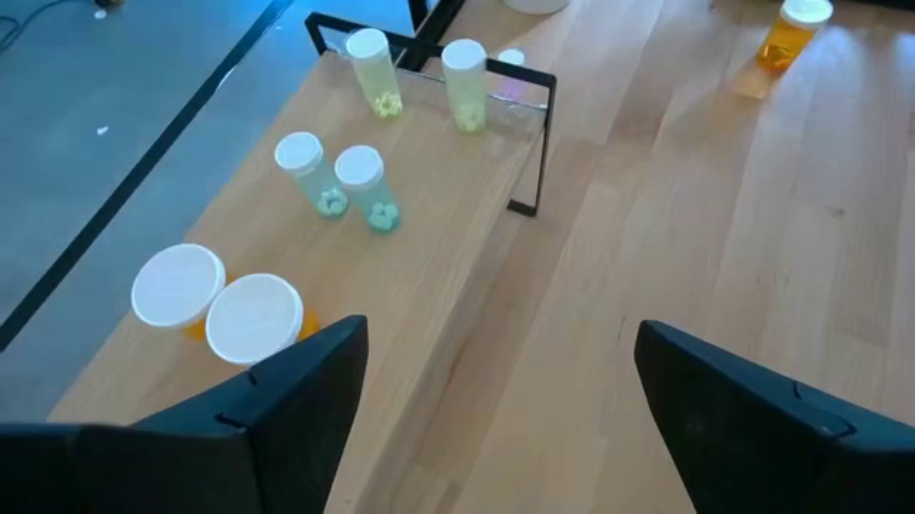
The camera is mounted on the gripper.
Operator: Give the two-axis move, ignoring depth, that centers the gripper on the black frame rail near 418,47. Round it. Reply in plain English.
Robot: 4 centimeters to the left and 9 centimeters up to line up with the black frame rail near 418,47.
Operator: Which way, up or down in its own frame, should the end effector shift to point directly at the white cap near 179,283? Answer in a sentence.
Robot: To aim directly at the white cap near 179,283, the end effector must shift, in its own frame, down.
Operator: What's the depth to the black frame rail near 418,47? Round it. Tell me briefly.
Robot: 34 centimeters from the camera.
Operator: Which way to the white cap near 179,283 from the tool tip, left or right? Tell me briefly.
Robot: The white cap near 179,283? left.
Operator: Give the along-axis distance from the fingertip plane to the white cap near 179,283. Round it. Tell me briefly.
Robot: Approx. 12 centimeters.
